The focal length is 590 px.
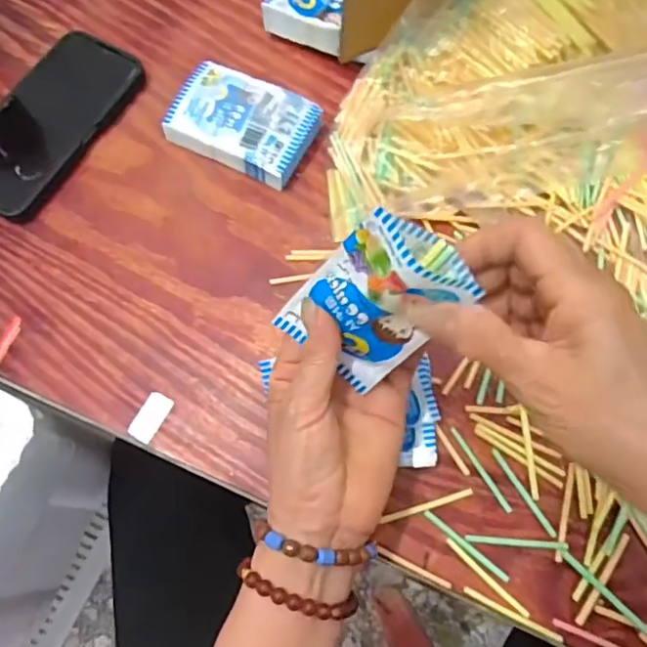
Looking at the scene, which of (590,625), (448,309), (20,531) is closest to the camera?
(448,309)

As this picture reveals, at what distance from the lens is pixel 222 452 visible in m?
0.387

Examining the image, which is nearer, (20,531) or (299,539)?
(299,539)

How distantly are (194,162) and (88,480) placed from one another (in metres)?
0.289

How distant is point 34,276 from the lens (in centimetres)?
43.0

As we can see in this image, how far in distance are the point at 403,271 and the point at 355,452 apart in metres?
0.113

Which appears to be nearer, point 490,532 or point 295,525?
point 295,525

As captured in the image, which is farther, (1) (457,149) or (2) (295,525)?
(1) (457,149)

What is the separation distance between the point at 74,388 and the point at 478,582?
0.959 ft

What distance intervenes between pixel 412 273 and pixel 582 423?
0.292 ft

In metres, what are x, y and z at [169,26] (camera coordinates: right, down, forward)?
(-0.134, -0.257, 0.509)

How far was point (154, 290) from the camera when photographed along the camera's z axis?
1.391 feet

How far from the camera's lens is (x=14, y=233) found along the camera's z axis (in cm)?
44.2

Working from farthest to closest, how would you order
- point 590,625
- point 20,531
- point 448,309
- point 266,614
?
point 20,531, point 590,625, point 266,614, point 448,309

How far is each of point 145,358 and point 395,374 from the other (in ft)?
0.598

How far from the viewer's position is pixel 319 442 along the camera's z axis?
11.52 inches

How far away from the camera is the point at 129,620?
0.505m

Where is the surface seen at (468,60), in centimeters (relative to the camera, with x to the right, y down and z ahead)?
(10.7, -19.4, 43.3)

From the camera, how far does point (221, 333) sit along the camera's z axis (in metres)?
0.416

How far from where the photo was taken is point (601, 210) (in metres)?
0.435

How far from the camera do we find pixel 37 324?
1.373 feet

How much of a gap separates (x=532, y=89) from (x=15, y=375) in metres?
0.414

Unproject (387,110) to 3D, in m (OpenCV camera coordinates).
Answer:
(0.049, -0.163, 0.450)
